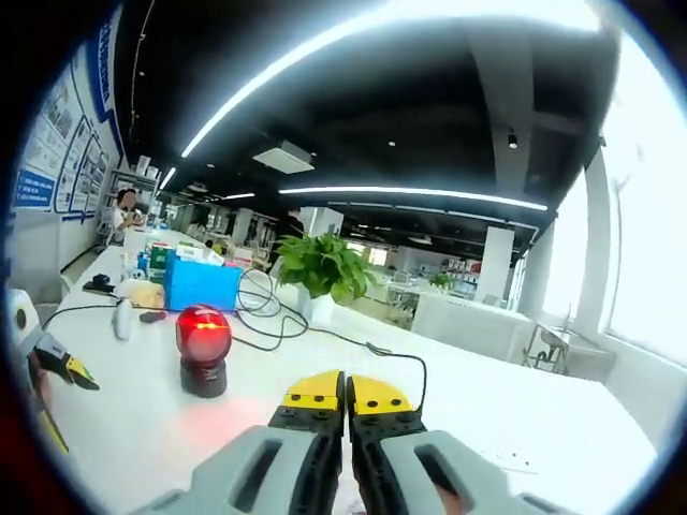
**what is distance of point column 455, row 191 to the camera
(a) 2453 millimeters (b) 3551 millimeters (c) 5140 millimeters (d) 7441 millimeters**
(b) 3551 millimeters

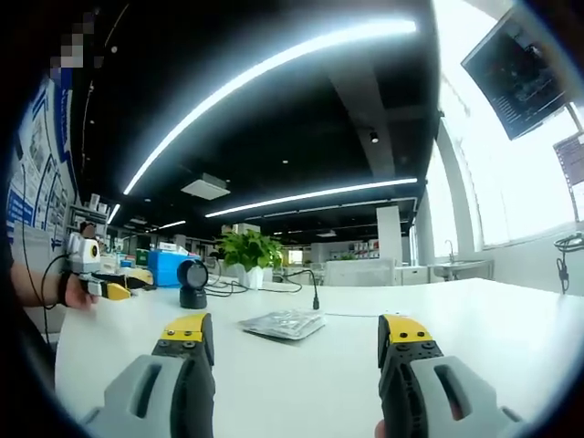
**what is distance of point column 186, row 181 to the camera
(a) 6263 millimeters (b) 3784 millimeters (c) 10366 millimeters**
(b) 3784 millimeters

